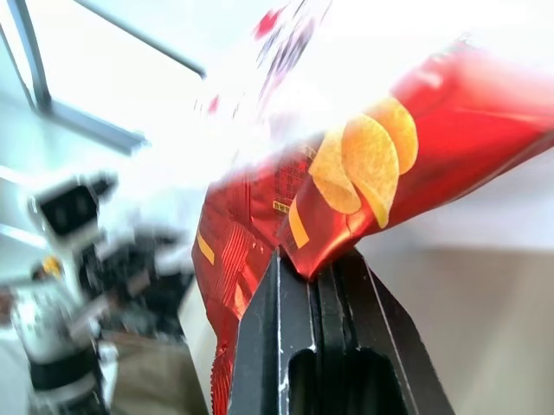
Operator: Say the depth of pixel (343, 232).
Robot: 6.5 cm
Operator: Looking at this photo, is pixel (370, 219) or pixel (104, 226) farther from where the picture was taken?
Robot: pixel (104, 226)
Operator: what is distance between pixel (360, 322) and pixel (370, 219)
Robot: 1.9 cm
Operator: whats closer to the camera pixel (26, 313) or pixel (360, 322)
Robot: pixel (360, 322)
